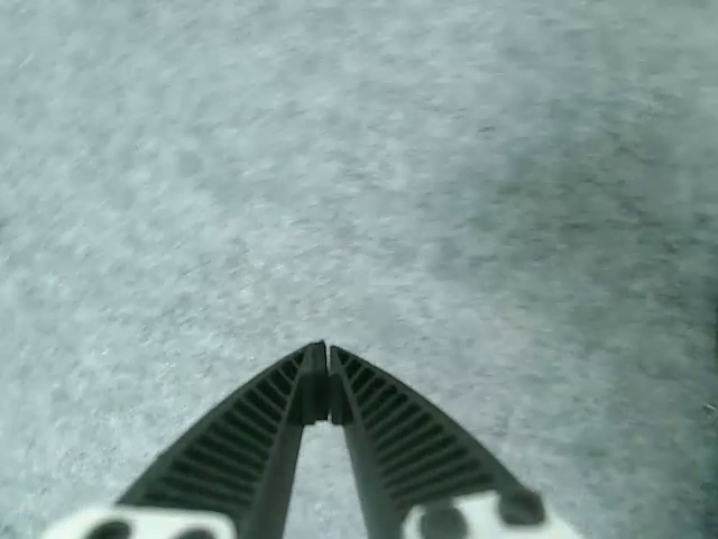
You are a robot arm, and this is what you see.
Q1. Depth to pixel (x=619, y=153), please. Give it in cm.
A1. 23.2 cm or so.

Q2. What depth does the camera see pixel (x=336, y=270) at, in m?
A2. Maybe 0.248 m.

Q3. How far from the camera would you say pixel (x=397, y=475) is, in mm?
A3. 88 mm from the camera.

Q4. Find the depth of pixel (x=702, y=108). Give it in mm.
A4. 228 mm, roughly.

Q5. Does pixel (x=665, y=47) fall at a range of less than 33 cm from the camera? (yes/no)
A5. Yes

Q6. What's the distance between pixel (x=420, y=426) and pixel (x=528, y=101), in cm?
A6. roughly 18.7 cm

